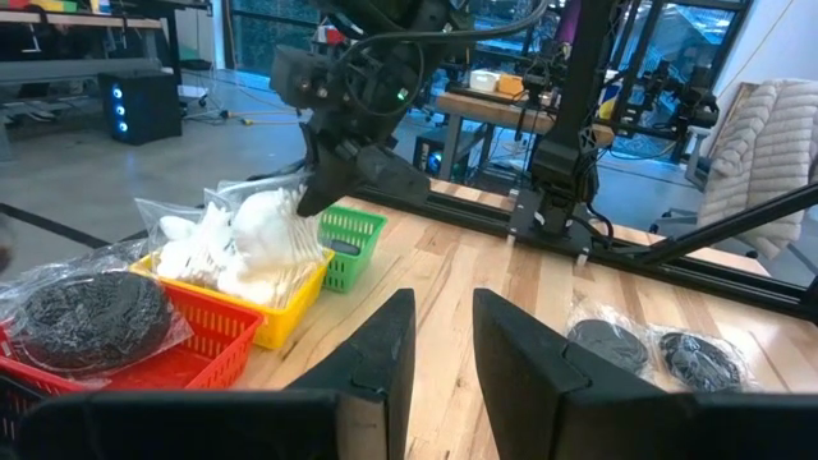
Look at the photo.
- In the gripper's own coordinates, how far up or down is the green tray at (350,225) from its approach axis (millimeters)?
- down 116 mm
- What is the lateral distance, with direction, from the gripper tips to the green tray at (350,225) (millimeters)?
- left 90 mm
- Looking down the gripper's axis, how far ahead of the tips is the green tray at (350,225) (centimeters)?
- 40.8 cm
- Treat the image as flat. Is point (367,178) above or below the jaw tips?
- above
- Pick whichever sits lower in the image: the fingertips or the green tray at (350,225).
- the fingertips
